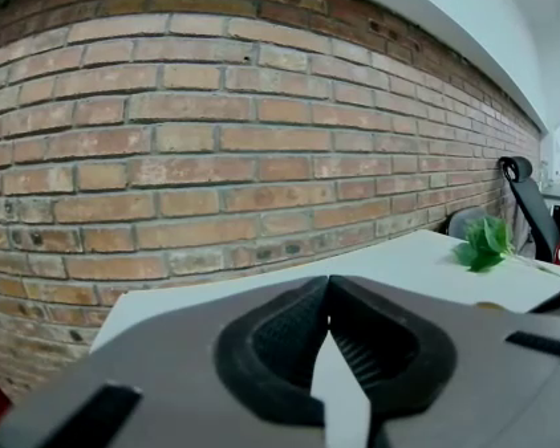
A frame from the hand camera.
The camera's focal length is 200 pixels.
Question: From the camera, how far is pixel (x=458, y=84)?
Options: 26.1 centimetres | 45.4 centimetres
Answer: 45.4 centimetres

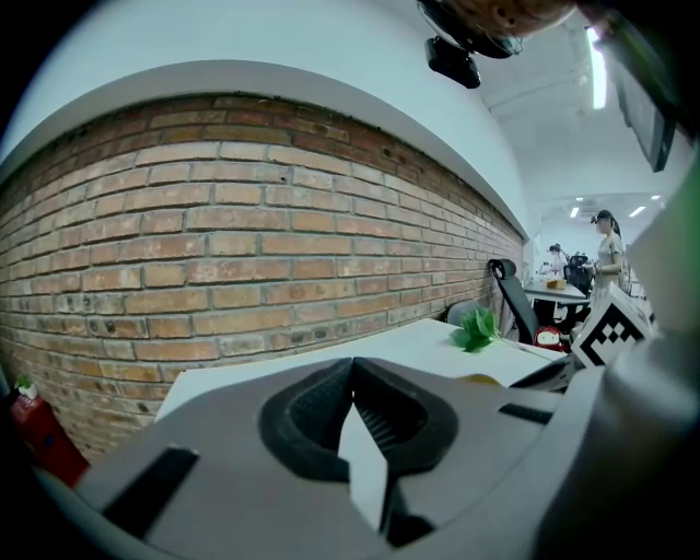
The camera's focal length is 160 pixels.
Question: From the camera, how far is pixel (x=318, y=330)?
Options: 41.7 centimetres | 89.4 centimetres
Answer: 41.7 centimetres

